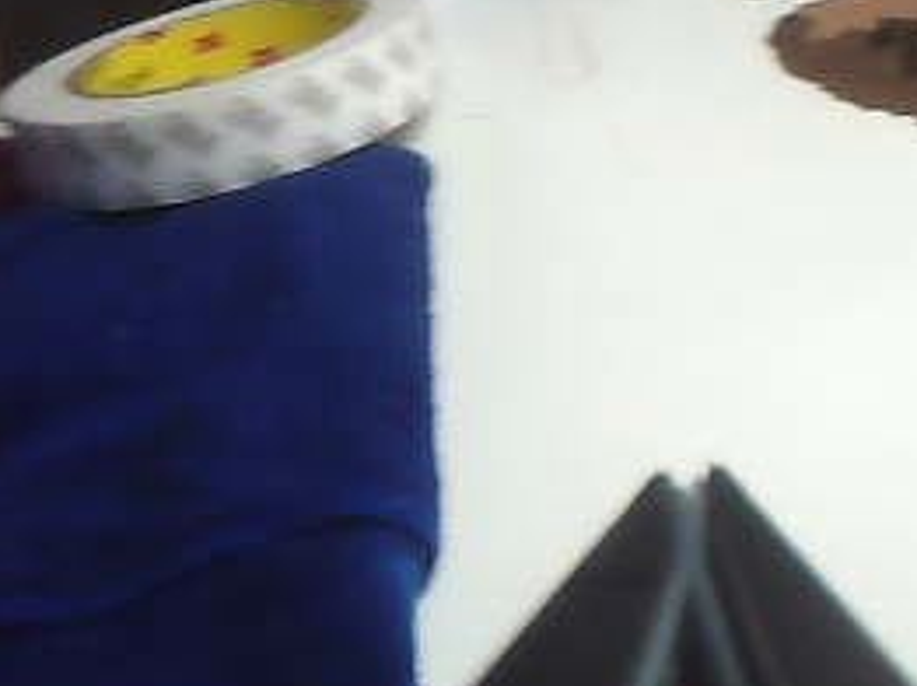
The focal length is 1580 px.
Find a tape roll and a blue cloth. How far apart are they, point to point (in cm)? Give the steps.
Tape roll: pixel (218, 96), depth ≈ 39.9 cm
Blue cloth: pixel (8, 561), depth ≈ 30.7 cm
Gap in the image plane ≈ 9.2 cm
Depth gap = 39.9 - 30.7 = 9.2 cm
Distance = sqrt(gap in the image plane^2 + depth gap^2) = sqrt(9.2^2 + 9.2^2) = 13.0 cm
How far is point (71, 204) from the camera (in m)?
0.42
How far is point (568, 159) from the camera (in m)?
0.43
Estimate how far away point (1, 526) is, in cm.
31.5
